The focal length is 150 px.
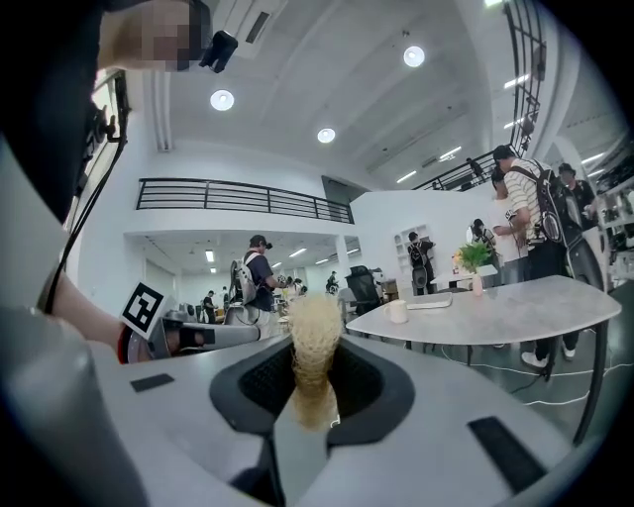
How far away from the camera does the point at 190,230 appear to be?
2.292 m

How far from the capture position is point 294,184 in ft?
13.950

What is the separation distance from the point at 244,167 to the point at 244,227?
1920mm

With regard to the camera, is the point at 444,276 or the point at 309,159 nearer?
the point at 444,276

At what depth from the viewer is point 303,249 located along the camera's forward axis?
5371 mm

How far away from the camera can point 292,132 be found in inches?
163.96

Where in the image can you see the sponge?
[314, 343]

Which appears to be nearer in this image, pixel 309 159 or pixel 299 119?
pixel 299 119

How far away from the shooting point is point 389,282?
12.198 ft

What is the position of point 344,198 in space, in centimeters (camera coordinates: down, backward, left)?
(-267.8, -641.1, -129.0)

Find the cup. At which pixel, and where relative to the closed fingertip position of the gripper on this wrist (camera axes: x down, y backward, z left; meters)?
(398, 311), offset (0.193, -0.512, -0.390)

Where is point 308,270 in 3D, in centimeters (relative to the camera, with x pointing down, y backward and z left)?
(56.4, -652.3, 30.5)

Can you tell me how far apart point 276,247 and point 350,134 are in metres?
4.978

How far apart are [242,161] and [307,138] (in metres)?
2.592

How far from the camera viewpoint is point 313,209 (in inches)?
172.95

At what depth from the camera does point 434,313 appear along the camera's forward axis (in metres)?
0.594

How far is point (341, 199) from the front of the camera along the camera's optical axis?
6.249 m

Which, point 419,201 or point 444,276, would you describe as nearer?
point 444,276

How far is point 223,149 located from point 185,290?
524.7 centimetres
